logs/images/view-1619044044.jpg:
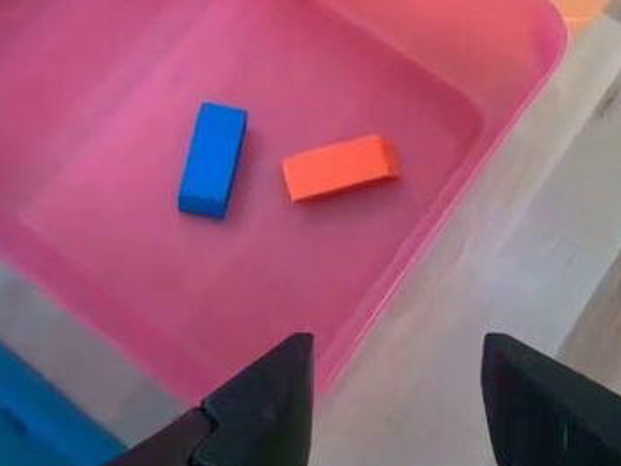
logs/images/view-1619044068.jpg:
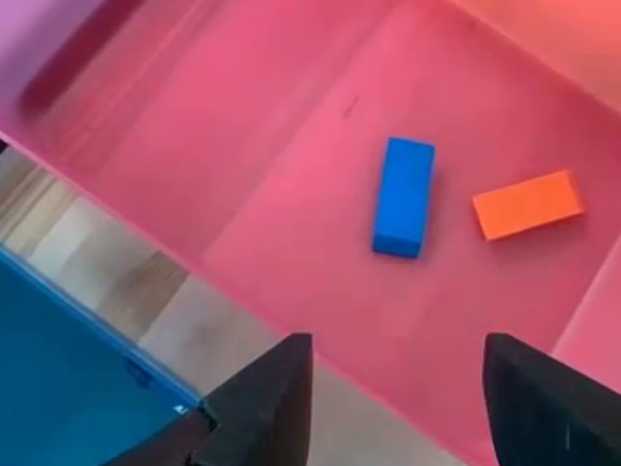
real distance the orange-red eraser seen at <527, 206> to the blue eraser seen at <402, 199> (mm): 54
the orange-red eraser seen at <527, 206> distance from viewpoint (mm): 246
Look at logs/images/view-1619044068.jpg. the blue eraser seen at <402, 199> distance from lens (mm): 241
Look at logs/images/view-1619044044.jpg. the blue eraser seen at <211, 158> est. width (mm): 22
